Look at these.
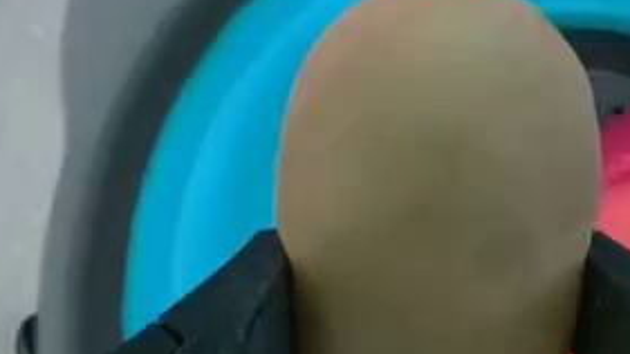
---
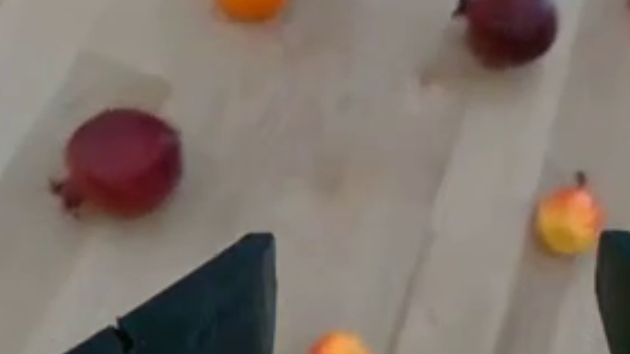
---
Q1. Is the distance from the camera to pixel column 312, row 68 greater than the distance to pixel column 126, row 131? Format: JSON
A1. {"value": true}

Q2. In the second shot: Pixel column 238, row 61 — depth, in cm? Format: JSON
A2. {"value_cm": 36.9}

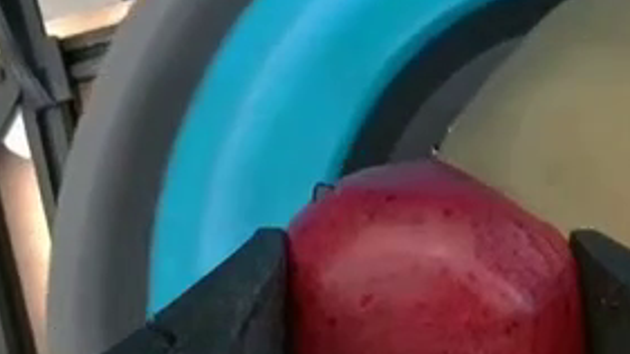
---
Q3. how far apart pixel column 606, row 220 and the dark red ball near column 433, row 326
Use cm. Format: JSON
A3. {"value_cm": 5.3}

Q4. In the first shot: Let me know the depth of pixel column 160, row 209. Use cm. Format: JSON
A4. {"value_cm": 16.6}

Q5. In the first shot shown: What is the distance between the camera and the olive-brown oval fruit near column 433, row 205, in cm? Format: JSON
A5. {"value_cm": 8.8}

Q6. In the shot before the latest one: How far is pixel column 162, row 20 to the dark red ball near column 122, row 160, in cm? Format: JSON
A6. {"value_cm": 10.2}

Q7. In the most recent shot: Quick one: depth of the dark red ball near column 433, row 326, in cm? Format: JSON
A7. {"value_cm": 8.9}

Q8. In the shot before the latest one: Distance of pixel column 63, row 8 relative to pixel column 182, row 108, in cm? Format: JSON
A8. {"value_cm": 8.1}

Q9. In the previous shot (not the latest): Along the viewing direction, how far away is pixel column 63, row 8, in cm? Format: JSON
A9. {"value_cm": 36.7}

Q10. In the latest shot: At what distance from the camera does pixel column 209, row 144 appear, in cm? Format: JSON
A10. {"value_cm": 13.3}

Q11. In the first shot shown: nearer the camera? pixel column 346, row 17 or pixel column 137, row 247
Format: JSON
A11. {"value": "pixel column 346, row 17"}

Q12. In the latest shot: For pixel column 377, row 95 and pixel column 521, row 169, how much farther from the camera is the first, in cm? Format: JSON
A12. {"value_cm": 3.2}

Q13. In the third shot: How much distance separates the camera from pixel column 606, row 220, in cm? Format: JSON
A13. {"value_cm": 12.6}

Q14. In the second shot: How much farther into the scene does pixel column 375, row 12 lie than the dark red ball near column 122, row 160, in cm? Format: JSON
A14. {"value_cm": 9.1}

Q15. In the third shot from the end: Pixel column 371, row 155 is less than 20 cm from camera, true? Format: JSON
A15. {"value": true}

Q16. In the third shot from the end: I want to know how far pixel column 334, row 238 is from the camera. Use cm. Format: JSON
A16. {"value_cm": 9.2}

